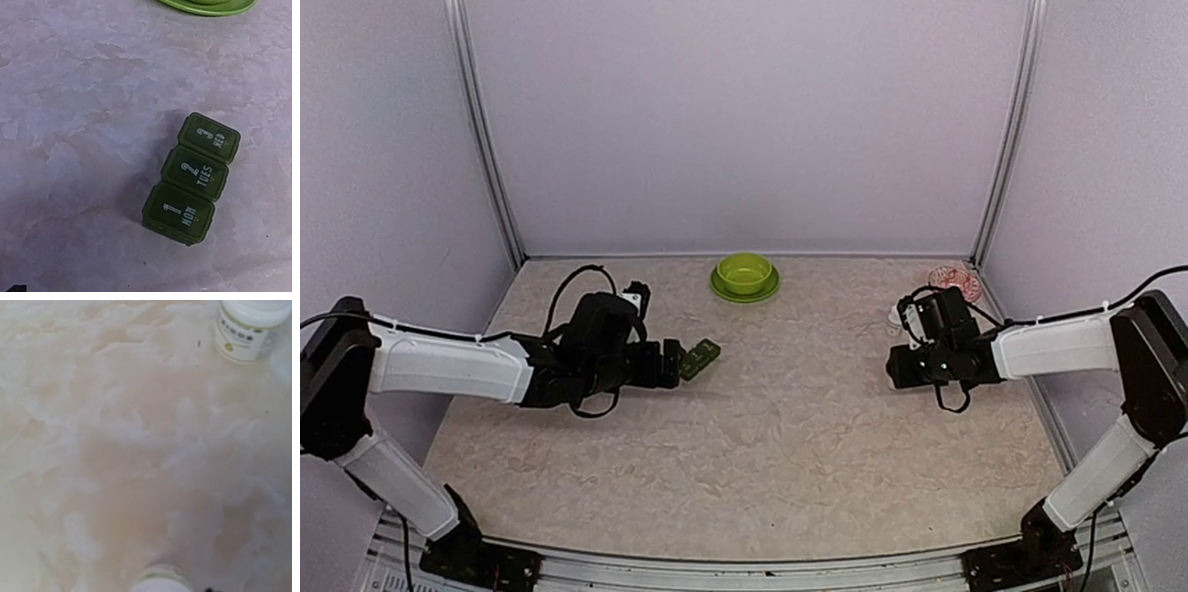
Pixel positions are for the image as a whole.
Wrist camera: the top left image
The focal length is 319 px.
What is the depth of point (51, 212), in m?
0.202
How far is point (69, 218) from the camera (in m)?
0.203
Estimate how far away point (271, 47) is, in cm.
31.4
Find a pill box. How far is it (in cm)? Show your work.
Pixel: (191, 178)
Edges: (166, 159), (224, 184)
Size in pixels = √((224 - 166)² + (184 - 159)²) = 63 px
Physical size ≈ 4.2 cm
Distance = focal length × physical size / size in pixels = 319 × 4.2 / 63 = 21.3 cm
